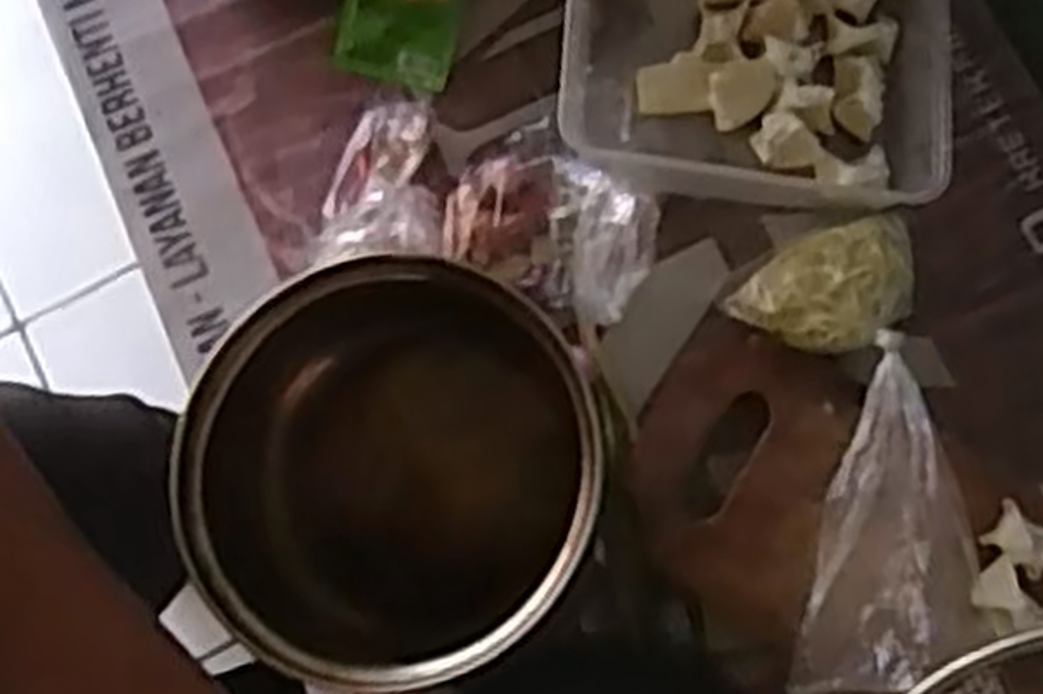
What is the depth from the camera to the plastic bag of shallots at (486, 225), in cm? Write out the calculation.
Edge pixels: (331, 177), (653, 251)
Real size across the line of sight ≈ 17.2 cm
Size in the image = √((653 - 331)² + (251 - 177)²) = 330 px
Focal length ≈ 1310 px
Distance = focal length · real size / size in the image = 1310 · 17.2 / 330 = 68.3 cm
